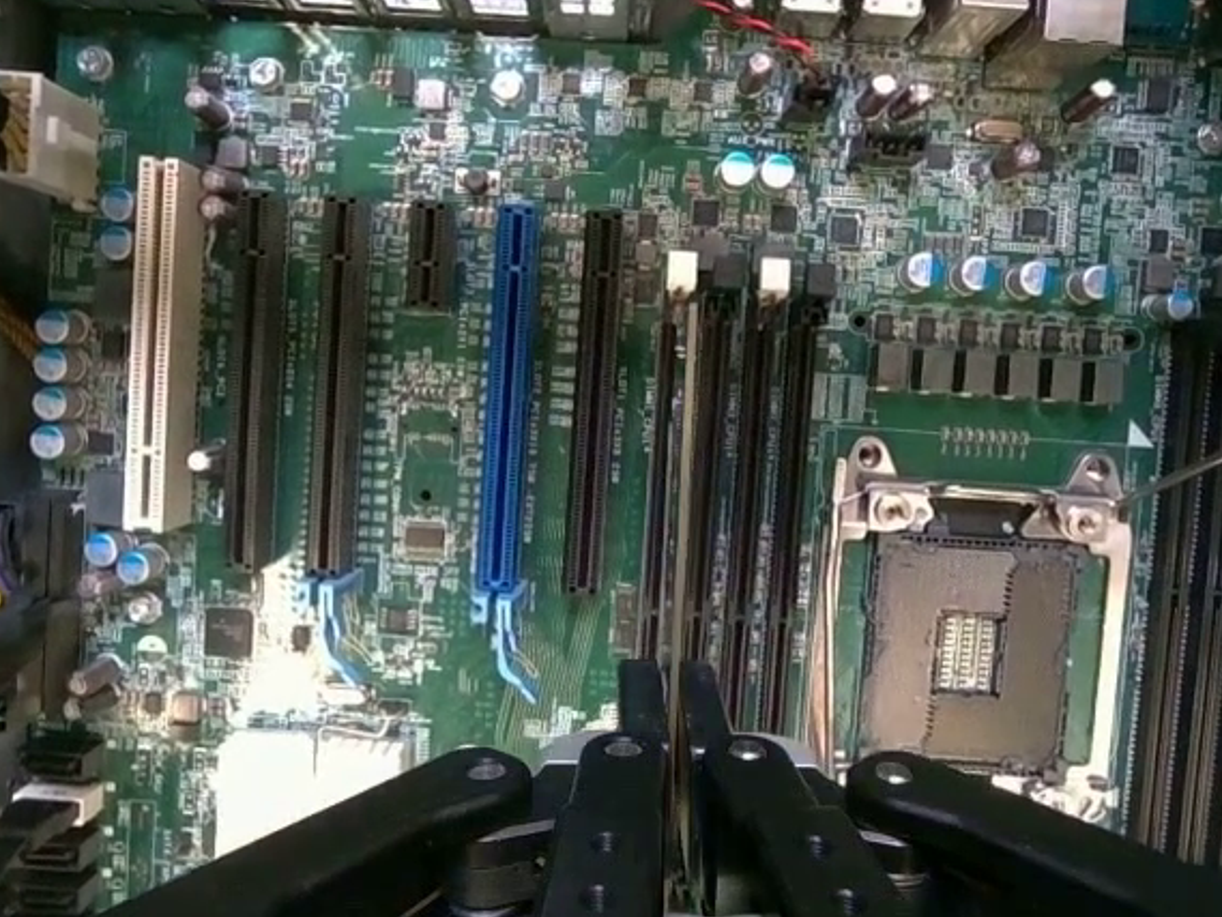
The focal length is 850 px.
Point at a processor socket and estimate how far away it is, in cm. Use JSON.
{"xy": [969, 623], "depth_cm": 20.7}
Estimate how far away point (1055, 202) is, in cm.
20.3
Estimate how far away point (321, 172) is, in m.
0.205
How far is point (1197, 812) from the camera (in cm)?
20.8
